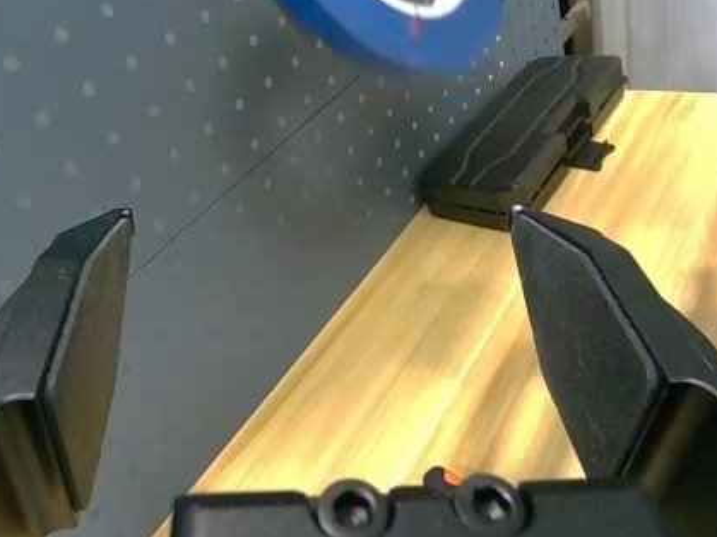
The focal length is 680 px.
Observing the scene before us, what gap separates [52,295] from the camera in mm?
91

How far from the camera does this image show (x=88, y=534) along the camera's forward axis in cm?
28.3

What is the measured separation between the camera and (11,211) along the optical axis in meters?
0.23

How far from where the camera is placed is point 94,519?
0.28 m
